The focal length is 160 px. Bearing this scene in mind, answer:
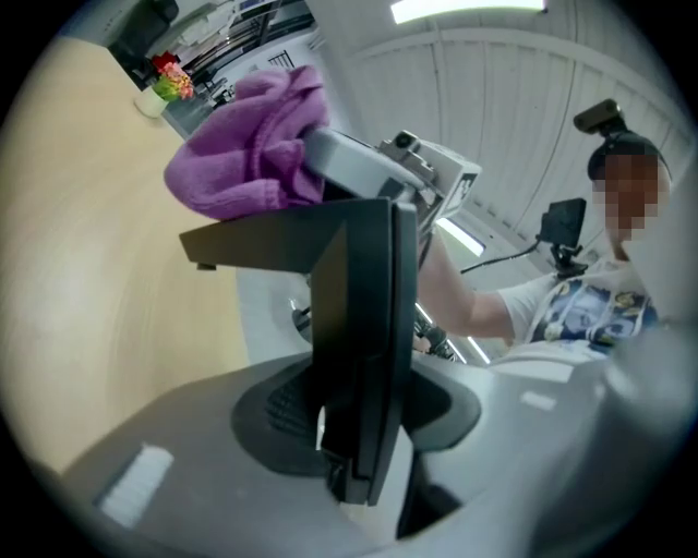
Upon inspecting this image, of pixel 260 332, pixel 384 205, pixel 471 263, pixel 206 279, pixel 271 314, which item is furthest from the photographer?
pixel 471 263

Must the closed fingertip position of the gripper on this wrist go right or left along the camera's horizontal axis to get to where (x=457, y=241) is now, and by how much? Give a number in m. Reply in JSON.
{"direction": "right", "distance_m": 1.858}

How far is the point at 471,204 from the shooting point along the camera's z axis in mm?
1740

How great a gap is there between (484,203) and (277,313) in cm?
280.1

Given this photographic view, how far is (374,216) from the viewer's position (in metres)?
0.07

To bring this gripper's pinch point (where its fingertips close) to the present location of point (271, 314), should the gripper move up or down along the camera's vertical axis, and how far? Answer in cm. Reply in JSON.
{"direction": "down", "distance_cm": 37.6}

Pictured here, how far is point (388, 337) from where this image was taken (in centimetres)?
6.9

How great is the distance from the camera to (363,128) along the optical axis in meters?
2.24

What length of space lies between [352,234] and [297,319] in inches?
85.95

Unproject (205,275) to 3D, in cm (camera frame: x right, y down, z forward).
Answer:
(-29.9, 0.2, 27.8)

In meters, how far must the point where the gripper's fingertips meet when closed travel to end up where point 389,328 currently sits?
0.05

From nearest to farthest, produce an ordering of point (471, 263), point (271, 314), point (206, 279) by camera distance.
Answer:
point (206, 279) < point (271, 314) < point (471, 263)

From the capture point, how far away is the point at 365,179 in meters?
0.11

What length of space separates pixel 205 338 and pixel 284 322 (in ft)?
5.62

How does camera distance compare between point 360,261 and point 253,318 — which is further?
point 253,318

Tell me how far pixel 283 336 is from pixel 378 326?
177.2 centimetres

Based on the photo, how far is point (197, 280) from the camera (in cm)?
25.1

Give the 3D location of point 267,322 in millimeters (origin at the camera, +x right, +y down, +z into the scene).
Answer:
(-815, 475, 1501)

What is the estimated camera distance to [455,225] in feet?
6.20

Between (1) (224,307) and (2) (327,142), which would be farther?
(1) (224,307)

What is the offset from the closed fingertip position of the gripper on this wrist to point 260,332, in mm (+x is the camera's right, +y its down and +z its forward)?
(-801, 467, 1196)

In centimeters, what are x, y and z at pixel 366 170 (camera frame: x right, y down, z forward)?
(1.2, -7.1, 10.1)

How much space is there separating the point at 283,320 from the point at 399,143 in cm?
192.7

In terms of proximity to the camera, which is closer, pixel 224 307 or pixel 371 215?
pixel 371 215

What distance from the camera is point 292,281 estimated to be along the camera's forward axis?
2.80 meters

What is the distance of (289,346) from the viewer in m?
1.56

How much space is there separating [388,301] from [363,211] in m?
0.04
